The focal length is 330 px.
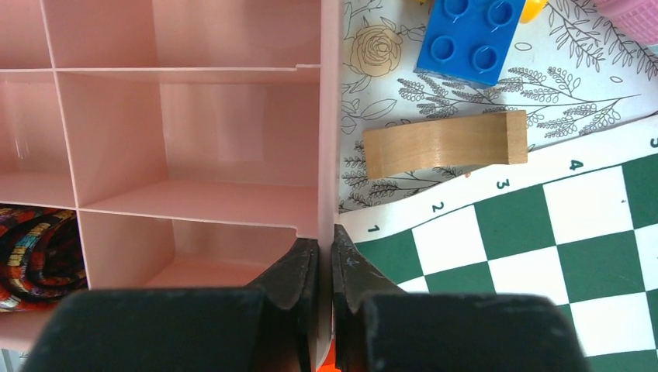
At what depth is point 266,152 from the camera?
0.194 m

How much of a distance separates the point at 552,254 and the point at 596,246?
0.072 feet

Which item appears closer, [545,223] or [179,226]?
[545,223]

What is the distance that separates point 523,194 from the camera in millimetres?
179

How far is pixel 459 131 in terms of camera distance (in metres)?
0.168

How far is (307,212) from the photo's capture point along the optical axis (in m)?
0.156

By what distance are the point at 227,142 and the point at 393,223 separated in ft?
0.356

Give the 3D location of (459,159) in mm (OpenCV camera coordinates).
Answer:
(66, -16, 171)

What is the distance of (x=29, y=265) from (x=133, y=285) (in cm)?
4.9

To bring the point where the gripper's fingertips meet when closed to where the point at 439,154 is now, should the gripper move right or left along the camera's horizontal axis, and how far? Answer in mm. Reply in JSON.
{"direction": "right", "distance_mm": 59}

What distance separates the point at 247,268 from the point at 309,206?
7.6cm

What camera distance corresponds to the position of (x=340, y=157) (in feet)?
0.627

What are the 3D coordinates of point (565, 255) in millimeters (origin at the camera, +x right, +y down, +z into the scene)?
(130, 37, 183)

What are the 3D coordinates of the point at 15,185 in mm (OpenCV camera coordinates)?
(-181, -2, 190)

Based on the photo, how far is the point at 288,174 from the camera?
0.638 feet

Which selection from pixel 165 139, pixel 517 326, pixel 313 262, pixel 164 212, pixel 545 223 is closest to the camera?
pixel 517 326

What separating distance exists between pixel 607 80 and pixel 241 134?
0.630 ft

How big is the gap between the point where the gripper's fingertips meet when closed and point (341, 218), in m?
0.051

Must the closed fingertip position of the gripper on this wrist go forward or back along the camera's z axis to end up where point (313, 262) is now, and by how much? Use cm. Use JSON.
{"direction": "back", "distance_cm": 5.0}

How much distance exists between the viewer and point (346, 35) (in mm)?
176

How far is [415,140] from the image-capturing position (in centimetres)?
17.3

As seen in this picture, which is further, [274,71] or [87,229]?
[87,229]

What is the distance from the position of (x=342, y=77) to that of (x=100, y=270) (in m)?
0.159

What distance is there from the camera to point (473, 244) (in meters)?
0.190

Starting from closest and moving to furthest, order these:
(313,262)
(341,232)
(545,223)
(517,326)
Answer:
(517,326) < (313,262) < (341,232) < (545,223)

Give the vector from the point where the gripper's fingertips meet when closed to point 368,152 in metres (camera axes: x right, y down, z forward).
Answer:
(0.021, -0.037, 0.018)

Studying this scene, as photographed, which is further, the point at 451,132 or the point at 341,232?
the point at 451,132
